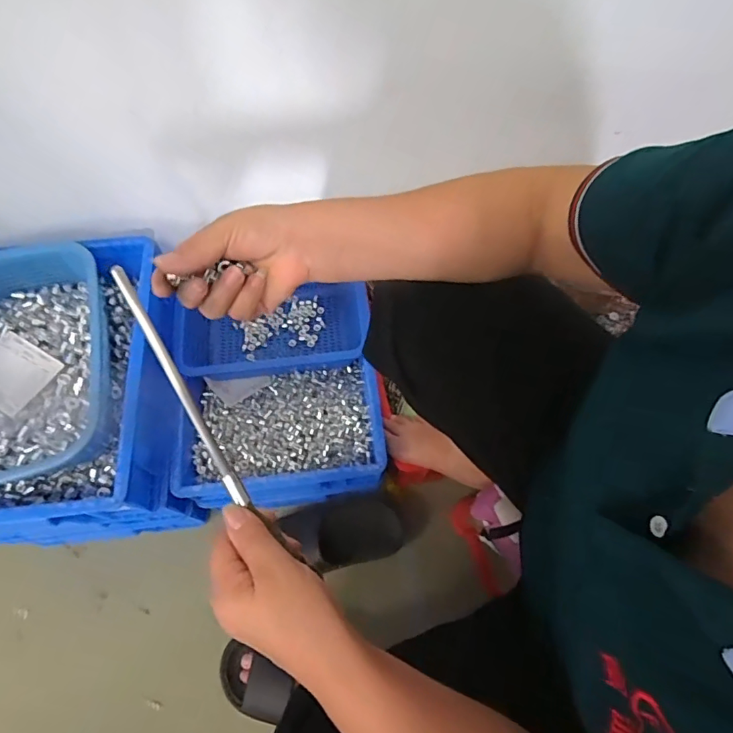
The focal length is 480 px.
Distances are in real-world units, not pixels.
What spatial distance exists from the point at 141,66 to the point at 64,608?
828 millimetres

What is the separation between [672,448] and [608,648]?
0.112 m

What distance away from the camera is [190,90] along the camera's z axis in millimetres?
613

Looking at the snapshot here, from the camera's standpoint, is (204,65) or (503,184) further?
(204,65)

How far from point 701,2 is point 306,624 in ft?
2.804

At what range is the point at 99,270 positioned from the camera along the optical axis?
73.7cm

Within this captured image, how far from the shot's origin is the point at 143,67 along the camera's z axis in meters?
0.589

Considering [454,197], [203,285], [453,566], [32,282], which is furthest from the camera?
[453,566]

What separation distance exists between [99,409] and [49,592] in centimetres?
40.4

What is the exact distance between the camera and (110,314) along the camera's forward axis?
29.23 inches

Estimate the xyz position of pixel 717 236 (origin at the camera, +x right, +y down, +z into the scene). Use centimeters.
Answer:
(17.7, -6.6, 24.2)

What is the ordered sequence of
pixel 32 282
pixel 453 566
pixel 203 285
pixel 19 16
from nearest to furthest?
pixel 203 285 < pixel 19 16 < pixel 32 282 < pixel 453 566

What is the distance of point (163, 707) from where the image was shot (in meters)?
0.730

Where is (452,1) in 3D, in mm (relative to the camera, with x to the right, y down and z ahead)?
(125, -532, 700)

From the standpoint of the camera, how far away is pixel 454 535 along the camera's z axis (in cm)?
84.1

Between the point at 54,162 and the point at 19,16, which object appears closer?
the point at 19,16

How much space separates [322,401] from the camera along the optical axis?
77.4 cm

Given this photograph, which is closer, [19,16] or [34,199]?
[19,16]

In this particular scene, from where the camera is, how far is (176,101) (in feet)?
2.036

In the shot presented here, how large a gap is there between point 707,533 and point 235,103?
673mm

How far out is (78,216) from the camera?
0.718 metres

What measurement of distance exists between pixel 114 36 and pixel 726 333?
686mm

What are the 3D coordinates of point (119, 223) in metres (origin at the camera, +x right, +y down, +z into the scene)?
(-0.383, -0.222, 0.743)
